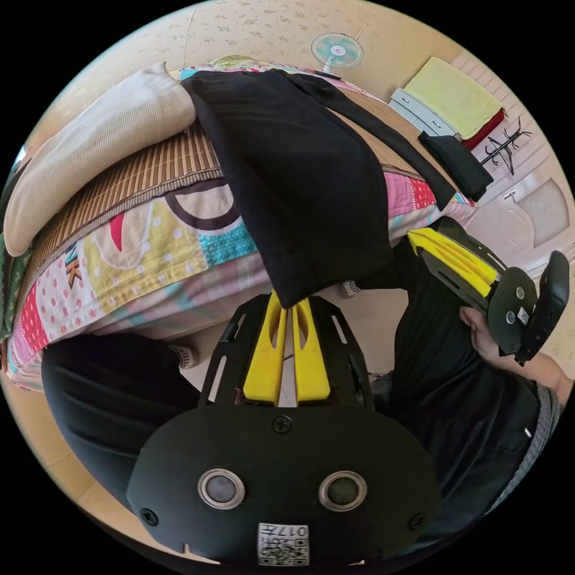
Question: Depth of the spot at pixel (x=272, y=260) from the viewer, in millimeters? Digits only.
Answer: 82

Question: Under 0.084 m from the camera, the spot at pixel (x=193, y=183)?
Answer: no

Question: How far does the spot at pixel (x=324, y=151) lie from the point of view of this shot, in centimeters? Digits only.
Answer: 17.2

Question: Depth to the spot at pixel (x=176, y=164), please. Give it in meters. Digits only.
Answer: 0.128

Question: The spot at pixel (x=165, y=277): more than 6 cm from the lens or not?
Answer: yes

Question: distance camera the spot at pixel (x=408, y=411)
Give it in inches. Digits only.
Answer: 7.7

